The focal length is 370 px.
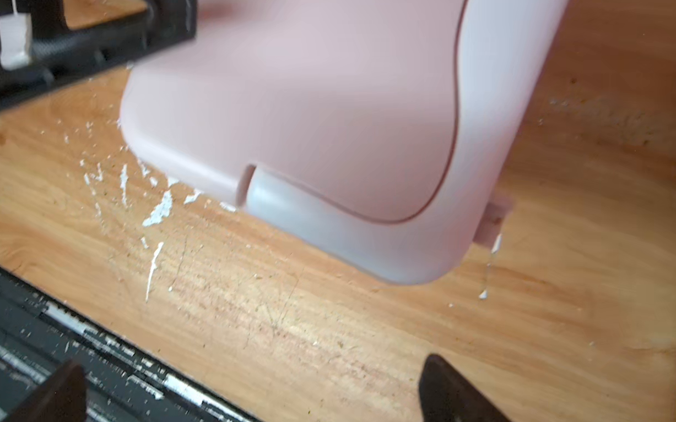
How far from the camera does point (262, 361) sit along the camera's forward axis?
302 mm

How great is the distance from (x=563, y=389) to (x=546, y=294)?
0.054 metres

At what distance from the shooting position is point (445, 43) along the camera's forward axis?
12.8 centimetres

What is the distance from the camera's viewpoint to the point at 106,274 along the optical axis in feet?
1.031

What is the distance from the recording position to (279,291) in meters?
0.299

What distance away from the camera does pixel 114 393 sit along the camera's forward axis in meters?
0.317

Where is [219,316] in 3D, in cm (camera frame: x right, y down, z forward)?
(-10.0, 8.2, 30.4)

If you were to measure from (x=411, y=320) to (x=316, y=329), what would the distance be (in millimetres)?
69

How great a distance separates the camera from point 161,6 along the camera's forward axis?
10.8 centimetres

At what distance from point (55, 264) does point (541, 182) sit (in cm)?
41.3

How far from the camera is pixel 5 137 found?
32.4 centimetres

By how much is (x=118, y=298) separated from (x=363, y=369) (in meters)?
0.218

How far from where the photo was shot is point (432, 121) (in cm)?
13.0

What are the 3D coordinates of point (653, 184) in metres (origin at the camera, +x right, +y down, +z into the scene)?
(0.187, -0.018, 0.275)

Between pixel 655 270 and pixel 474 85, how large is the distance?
0.712 ft

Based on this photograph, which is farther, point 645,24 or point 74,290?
point 74,290

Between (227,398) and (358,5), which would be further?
(227,398)

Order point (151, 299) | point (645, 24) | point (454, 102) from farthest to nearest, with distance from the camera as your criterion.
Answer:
point (151, 299), point (645, 24), point (454, 102)

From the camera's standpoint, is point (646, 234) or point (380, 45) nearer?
point (380, 45)

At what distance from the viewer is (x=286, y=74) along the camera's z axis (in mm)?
132

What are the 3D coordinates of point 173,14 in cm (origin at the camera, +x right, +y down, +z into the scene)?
(-5.5, -6.2, 11.1)

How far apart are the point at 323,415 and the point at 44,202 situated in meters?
0.316

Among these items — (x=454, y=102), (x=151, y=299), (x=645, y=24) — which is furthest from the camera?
(x=151, y=299)
